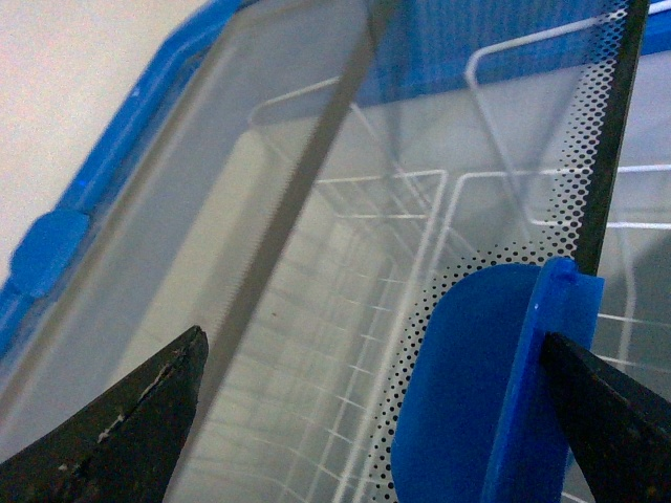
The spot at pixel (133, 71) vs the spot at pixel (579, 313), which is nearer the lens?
Looks like the spot at pixel (579, 313).
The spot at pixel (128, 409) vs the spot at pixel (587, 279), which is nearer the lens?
Looks like the spot at pixel (128, 409).
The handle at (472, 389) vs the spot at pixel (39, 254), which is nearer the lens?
Looks like the handle at (472, 389).
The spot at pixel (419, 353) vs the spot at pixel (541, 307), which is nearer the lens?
Looks like the spot at pixel (541, 307).
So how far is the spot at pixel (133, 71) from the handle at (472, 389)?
Roughly 49.4 cm.
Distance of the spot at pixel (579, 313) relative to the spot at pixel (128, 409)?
Estimated: 10.0 cm.
